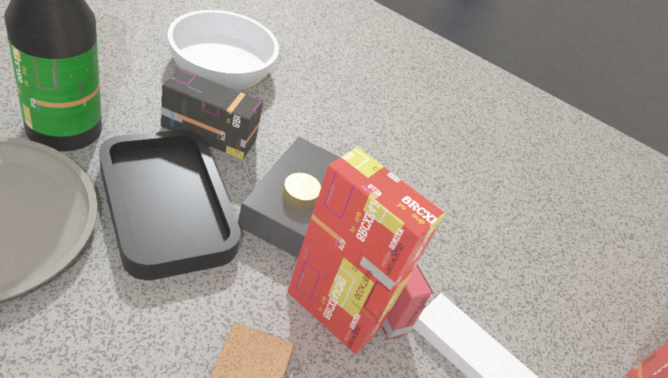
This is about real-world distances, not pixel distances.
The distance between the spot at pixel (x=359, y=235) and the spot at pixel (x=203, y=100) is 19.0 centimetres.
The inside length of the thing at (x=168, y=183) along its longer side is 10.5 centimetres.
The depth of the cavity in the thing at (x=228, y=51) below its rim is 2.1 centimetres.
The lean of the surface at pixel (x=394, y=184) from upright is 90 degrees.
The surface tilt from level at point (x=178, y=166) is 0 degrees.
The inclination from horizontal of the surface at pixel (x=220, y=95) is 0 degrees.
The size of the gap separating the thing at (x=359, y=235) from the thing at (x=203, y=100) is 11.6 centimetres.
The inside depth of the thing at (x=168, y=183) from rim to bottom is 1.0 centimetres.
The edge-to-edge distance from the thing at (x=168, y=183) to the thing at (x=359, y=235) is 4.4 centimetres.
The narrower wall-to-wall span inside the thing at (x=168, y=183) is 6.3 centimetres.
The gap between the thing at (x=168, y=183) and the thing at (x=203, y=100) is 0.8 centimetres.
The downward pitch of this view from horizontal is 44 degrees.
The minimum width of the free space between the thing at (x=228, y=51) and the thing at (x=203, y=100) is 3.0 centimetres.
